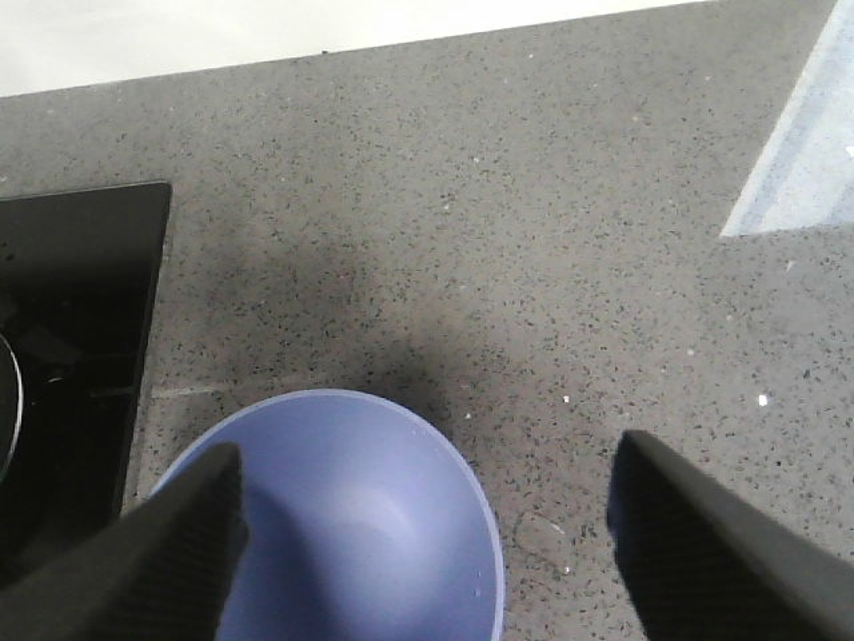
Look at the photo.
Along the tool's pointing axis, how far past the tip is the lighter blue bowl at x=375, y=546?
Answer: The lighter blue bowl is 0.153 m ahead.
I need to line up with the lighter blue bowl. How far sideways?
Answer: About 0.025 m left.
up/down in my cam frame to face the lighter blue bowl
Answer: I'd say down.
